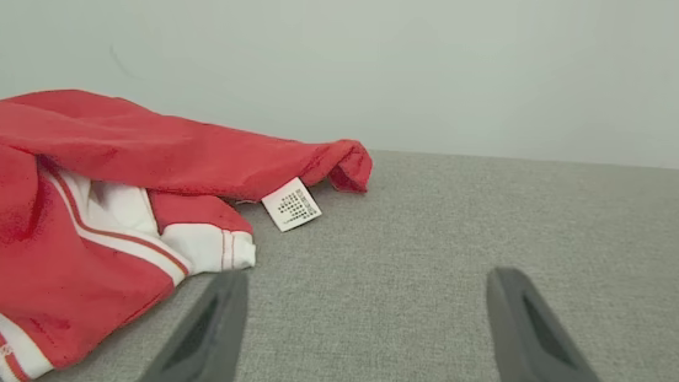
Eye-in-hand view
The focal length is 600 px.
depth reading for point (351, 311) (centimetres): 27.3
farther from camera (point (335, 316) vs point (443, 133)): point (443, 133)
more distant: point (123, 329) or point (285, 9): point (285, 9)
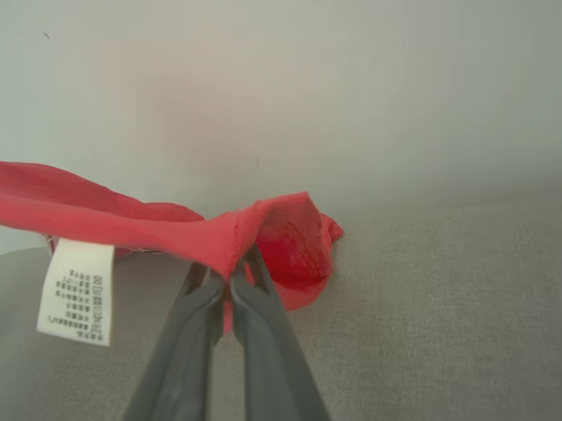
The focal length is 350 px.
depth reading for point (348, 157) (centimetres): 42.4
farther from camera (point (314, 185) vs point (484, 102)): point (314, 185)
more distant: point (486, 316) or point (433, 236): point (433, 236)
